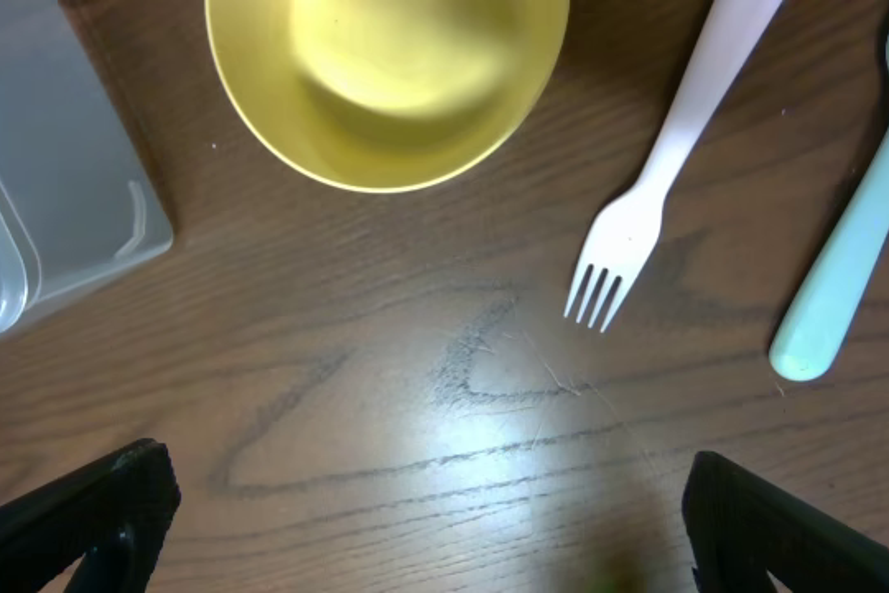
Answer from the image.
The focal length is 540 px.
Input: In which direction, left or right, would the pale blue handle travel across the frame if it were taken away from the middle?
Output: right
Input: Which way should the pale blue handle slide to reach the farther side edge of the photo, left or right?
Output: left
